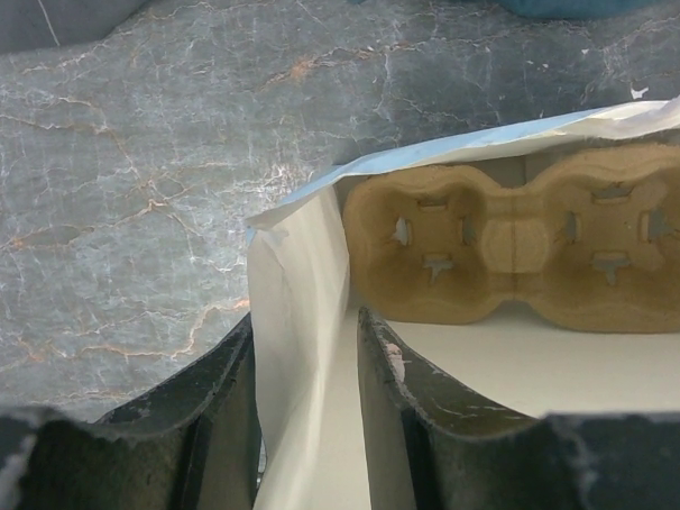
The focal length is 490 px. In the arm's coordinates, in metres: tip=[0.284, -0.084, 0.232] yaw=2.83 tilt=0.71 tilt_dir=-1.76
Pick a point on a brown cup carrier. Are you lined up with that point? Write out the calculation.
Brown cup carrier: at (605, 244)
Spot straight below the gripper: (342, 229)
Offset right in the picture ≈ 0.164 m
Offset up in the picture ≈ 0.000 m
Picture right, in the arm's axes = (cos(yaw), sin(yaw)) = (cos(2.83), sin(2.83)) = (-0.952, 0.307)
Picture up, in the arm's axes = (-sin(yaw), cos(yaw)) = (-0.307, -0.952)
Move = offset right * picture right + offset up * picture up = 0.164 * (-0.952, 0.307) + 0.000 * (-0.307, -0.952) = (-0.156, 0.050) m
New position = tip + move = (0.284, -0.084) + (-0.156, 0.050) = (0.128, -0.034) m
Length of the move = sqrt((-0.156)^2 + 0.050^2) = 0.164 m
Lined up (within 0.02 m)? 0.164 >= 0.02, so no
